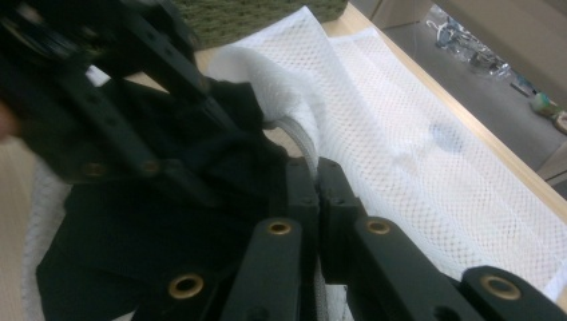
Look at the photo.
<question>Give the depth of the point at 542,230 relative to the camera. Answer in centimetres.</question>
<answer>32.1 centimetres.</answer>
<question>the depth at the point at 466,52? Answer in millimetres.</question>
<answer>The depth is 1924 millimetres.</answer>
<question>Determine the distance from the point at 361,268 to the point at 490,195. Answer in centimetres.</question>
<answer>Roughly 34.2 centimetres.</answer>
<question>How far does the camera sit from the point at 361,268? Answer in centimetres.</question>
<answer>It's roughly 6.7 centimetres from the lens.</answer>
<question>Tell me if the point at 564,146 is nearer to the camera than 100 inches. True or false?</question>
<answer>true</answer>
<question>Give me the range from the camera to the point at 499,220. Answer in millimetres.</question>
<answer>314 millimetres.</answer>
